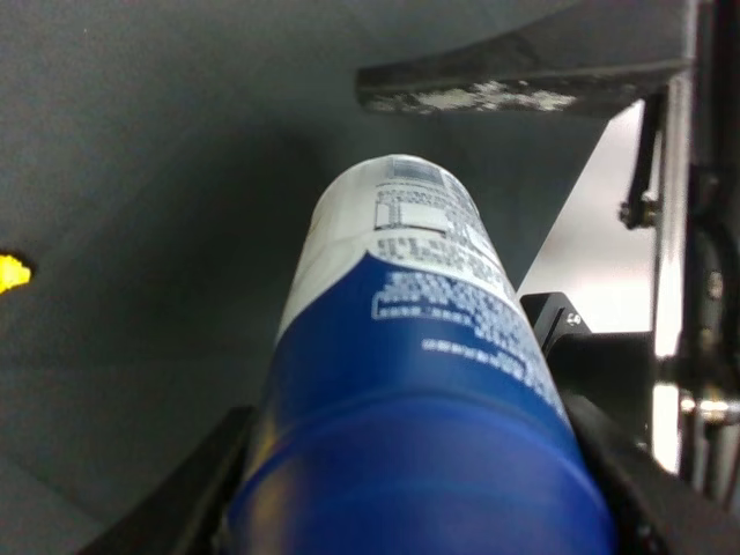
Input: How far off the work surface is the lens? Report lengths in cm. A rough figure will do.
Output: 32
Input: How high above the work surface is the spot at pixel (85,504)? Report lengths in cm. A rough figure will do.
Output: 0
